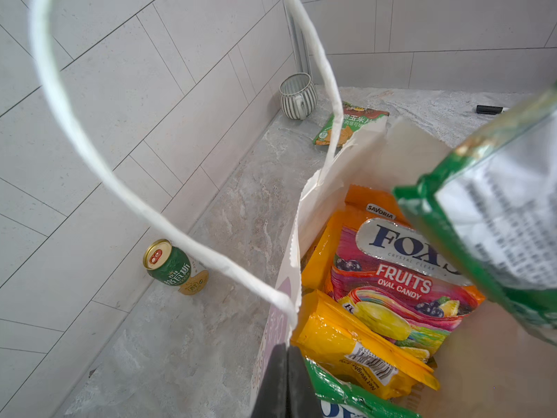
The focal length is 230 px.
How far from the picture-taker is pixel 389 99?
1.969 ft

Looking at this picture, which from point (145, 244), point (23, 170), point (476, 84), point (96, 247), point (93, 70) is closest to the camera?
point (23, 170)

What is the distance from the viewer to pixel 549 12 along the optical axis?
0.46 metres

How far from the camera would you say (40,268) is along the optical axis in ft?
1.24

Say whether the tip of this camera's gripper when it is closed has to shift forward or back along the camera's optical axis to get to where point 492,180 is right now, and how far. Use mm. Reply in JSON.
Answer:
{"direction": "back", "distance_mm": 28}

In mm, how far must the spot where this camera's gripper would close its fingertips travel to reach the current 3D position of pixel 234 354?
341

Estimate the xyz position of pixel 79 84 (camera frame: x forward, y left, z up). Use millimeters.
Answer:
(368, 300, 175)

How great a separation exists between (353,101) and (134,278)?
2.206 ft

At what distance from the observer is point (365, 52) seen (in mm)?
664

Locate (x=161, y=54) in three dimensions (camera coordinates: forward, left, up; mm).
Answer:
(448, 215, 264)

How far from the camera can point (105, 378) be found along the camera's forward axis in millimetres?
425

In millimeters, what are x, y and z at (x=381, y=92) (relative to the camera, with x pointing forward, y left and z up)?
(626, -271, 285)

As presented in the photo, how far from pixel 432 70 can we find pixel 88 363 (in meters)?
1.01

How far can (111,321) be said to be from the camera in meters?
0.48

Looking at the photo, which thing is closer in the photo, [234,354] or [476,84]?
[234,354]

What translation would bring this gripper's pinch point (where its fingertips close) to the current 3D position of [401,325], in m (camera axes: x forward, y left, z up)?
(0.145, -0.129, -0.059)

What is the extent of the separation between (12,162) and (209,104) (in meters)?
0.35

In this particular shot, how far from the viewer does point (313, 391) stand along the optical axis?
0.06 meters

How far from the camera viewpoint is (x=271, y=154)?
2.049 ft

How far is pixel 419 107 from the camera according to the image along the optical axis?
55.7 cm

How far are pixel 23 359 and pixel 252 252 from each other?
1.357 ft

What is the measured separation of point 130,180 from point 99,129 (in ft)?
0.30

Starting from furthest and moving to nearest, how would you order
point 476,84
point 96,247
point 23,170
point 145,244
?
point 476,84 → point 145,244 → point 96,247 → point 23,170

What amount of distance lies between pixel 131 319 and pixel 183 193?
271 millimetres

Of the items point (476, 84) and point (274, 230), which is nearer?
point (274, 230)

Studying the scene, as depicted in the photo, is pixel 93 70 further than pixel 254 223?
No

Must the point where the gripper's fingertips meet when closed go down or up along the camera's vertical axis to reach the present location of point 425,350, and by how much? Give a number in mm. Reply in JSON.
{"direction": "down", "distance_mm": 86}
